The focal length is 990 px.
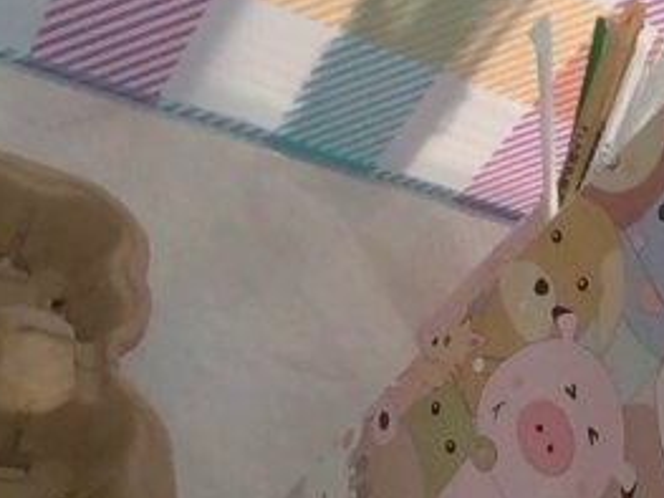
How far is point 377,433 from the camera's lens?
1.294 feet

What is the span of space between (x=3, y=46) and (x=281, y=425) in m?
0.292

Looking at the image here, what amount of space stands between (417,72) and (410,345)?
0.206m

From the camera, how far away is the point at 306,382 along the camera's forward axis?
0.525 m

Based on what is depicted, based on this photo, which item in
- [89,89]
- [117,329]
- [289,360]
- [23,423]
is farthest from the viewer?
[89,89]

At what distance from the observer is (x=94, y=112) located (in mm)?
591

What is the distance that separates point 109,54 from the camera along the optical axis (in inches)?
24.62

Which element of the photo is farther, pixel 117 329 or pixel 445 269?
pixel 445 269

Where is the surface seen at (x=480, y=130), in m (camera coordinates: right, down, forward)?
(0.110, -0.087, 0.757)

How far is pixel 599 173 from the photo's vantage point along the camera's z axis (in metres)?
0.332

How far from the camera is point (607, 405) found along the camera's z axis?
1.006ft

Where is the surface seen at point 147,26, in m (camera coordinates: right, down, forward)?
(-0.113, -0.135, 0.618)

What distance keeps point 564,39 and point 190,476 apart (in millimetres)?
435

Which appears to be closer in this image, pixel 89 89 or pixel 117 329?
pixel 117 329

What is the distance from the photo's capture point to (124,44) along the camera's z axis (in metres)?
0.622

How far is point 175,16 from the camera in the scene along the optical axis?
0.619 metres

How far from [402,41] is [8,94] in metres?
0.264

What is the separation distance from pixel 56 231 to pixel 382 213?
11.39 inches

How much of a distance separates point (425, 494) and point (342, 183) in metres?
0.359

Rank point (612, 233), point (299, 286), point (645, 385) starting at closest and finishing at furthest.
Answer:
point (645, 385) → point (612, 233) → point (299, 286)

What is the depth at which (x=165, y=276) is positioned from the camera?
0.523 m

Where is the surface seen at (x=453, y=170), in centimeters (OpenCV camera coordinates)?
(9.3, -5.9, 78.0)

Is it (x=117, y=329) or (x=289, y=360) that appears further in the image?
(x=289, y=360)
